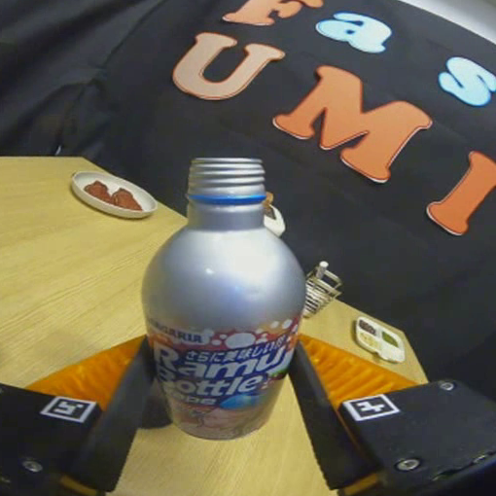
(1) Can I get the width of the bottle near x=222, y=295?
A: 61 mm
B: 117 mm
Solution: A: 61 mm
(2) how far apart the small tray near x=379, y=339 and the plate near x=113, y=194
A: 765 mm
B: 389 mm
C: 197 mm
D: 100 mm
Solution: A: 765 mm
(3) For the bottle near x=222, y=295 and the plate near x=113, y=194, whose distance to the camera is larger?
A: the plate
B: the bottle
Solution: A: the plate
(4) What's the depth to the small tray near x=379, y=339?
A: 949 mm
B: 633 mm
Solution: B: 633 mm
